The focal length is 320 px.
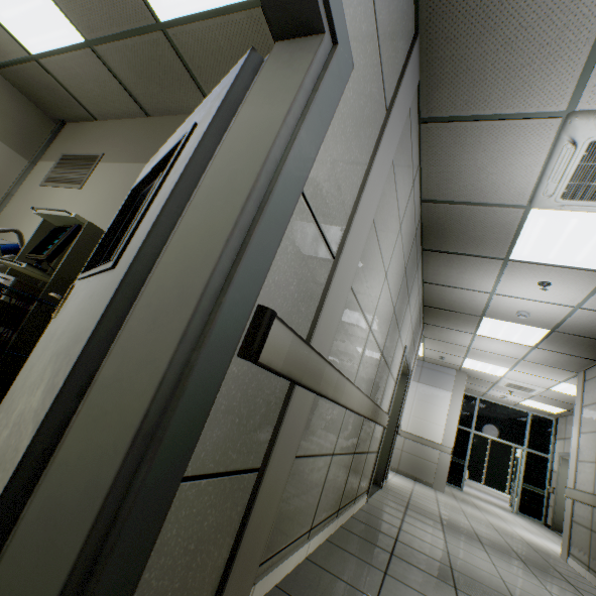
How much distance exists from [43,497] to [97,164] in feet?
13.2

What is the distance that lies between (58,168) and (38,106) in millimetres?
1184

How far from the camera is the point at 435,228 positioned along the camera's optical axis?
12.6 feet

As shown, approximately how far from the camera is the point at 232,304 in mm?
899

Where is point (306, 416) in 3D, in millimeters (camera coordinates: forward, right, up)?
(1606, 40, -593)

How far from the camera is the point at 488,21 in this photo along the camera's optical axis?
1.90 metres

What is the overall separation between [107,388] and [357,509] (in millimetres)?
3850

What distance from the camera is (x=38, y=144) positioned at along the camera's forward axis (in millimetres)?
4534

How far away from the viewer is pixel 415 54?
2108 millimetres

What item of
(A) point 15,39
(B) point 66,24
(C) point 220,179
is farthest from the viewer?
(A) point 15,39

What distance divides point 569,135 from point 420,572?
3.50 meters

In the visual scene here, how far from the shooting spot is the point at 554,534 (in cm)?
843

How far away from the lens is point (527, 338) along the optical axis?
5.77 m

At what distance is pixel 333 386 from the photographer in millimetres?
1844

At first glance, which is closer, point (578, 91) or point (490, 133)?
point (578, 91)

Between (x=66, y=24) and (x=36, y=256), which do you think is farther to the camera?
(x=66, y=24)

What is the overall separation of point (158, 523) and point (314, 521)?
1.77 metres

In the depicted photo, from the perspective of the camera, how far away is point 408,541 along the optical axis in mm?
3296

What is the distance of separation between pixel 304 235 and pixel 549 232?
3235mm

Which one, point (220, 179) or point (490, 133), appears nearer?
point (220, 179)

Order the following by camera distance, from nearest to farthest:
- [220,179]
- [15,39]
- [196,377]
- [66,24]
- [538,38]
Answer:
[196,377], [220,179], [538,38], [66,24], [15,39]

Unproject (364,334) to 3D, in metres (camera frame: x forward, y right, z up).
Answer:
(2.45, 0.51, -0.28)

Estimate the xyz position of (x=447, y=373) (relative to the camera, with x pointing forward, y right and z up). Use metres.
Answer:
(9.61, 4.46, -2.26)
